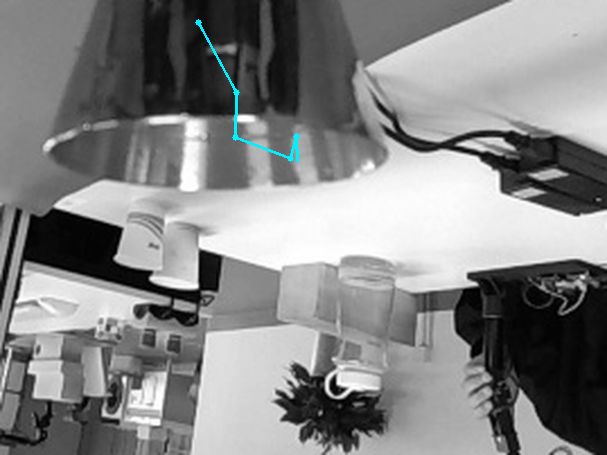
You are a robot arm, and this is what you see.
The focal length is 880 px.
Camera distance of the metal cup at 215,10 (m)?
0.100
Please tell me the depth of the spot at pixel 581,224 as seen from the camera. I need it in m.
1.101
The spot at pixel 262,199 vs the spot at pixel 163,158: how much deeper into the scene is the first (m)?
1.008
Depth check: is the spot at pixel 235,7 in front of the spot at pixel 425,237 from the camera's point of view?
Yes
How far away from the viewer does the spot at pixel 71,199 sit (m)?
1.246
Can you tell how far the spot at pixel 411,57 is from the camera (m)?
0.717
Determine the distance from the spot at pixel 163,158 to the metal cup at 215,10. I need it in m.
0.037
